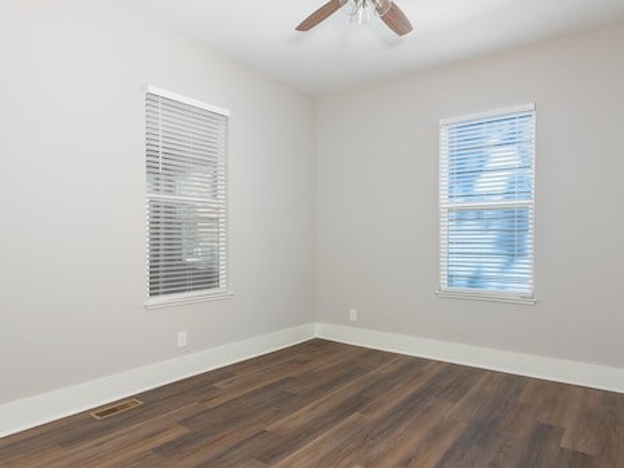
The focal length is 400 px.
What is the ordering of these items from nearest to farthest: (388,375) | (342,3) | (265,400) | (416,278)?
(342,3) → (265,400) → (388,375) → (416,278)

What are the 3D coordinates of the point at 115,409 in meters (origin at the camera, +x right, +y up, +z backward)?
(-1.38, -1.24, -2.81)

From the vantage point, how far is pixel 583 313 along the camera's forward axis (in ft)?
10.9

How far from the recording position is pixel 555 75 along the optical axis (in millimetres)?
3486

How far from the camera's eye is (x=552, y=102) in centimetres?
349

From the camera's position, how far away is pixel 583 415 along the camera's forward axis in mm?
2749

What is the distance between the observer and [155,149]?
10.9ft

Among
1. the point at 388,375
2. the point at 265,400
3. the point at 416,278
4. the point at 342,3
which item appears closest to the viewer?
the point at 342,3

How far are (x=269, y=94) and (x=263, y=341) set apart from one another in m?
2.65

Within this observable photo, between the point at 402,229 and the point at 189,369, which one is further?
the point at 402,229

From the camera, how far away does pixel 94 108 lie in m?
2.92

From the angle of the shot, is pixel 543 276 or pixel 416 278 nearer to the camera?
pixel 543 276

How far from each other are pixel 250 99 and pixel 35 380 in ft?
9.95

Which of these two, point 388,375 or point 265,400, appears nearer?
point 265,400

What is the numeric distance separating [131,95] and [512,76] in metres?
3.27

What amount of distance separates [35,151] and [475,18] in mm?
3287

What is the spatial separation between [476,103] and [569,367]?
247 centimetres

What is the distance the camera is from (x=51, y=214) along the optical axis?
8.81 ft

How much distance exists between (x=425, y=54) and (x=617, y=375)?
315cm

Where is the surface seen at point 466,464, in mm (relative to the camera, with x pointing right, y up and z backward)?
(833, -1241, -2146)

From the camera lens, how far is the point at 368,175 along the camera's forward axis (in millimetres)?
4575

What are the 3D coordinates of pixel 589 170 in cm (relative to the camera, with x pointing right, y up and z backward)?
(228, 52, -333)

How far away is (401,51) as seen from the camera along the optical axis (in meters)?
3.72
